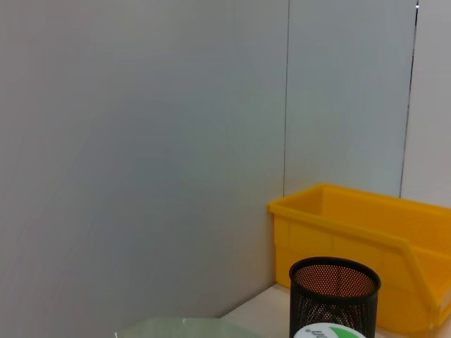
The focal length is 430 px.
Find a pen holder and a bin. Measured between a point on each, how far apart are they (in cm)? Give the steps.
Pen holder: pixel (335, 298), depth ≈ 36.5 cm
Bin: pixel (338, 225), depth ≈ 49.6 cm
Offset in the image plane ≈ 5.9 cm
Depth offset = 49.6 - 36.5 = 13.1 cm
Distance = sqrt(offset in the image plane^2 + depth offset^2) = sqrt(5.9^2 + 13.1^2) = 14.4 cm
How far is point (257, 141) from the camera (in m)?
0.53
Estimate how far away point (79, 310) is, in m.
0.39
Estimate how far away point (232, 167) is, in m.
0.51
